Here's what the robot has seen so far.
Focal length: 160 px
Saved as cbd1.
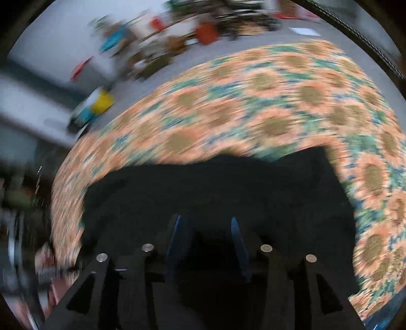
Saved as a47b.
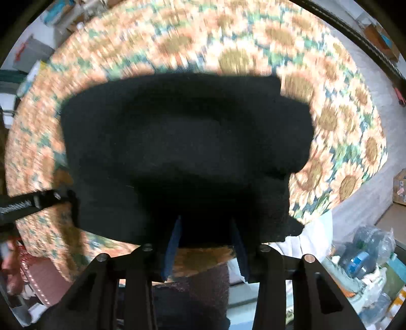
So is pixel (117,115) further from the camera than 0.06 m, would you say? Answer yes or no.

Yes

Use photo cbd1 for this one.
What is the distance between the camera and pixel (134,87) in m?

1.37

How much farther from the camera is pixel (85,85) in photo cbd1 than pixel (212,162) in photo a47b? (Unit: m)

1.55

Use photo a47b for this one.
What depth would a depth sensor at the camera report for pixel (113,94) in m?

0.11

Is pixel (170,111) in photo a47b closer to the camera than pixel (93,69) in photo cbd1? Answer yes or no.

Yes

